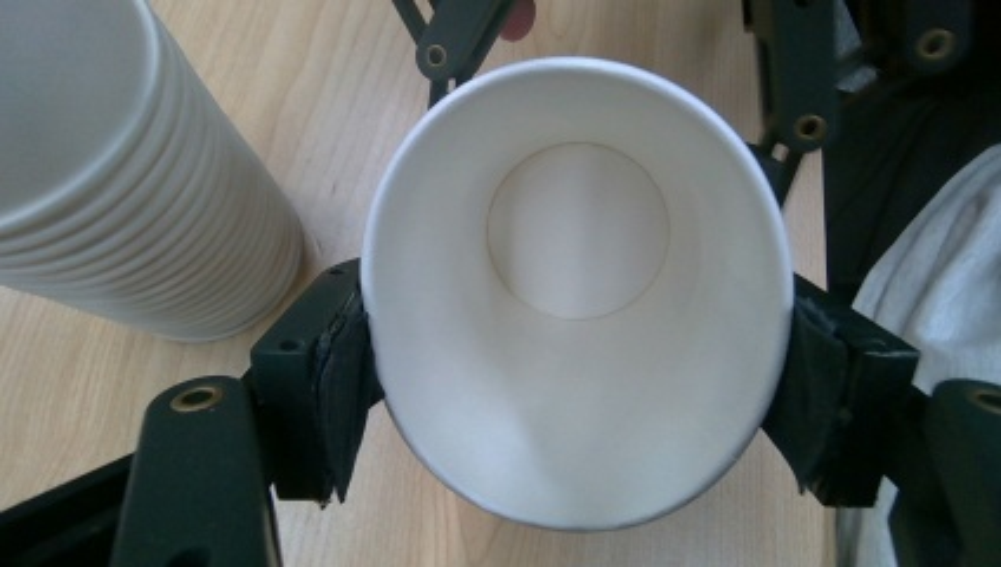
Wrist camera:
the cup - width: 67 millimeters
